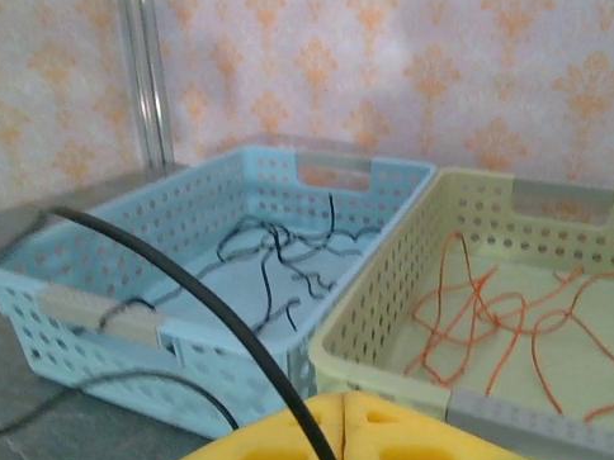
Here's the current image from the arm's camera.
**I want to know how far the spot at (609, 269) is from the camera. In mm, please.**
399 mm

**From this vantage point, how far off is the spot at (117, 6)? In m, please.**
0.672 m

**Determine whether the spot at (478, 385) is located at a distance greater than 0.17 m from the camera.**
Yes

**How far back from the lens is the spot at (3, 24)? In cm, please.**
58.1 cm

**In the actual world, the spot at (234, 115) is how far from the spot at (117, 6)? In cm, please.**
21.4 cm

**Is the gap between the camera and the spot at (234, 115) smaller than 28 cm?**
No

